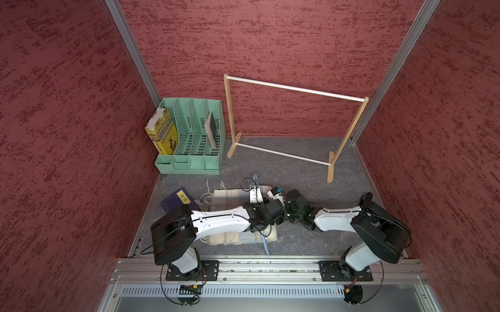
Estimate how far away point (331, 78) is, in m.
0.96
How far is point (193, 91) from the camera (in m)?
1.02
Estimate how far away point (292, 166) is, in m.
1.10
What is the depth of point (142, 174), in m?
0.93
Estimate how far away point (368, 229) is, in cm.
46.5
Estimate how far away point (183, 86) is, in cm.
100.2
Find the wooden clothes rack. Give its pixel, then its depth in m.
(236, 136), 1.225 m
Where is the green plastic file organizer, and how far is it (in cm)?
(193, 157), 102.1 cm
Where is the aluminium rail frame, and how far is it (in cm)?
(248, 284), 74.5 cm
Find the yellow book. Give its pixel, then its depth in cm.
(161, 129), 95.7 cm
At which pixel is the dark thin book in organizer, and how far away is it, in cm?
(210, 126), 102.8 cm
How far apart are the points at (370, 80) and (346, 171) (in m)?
0.49
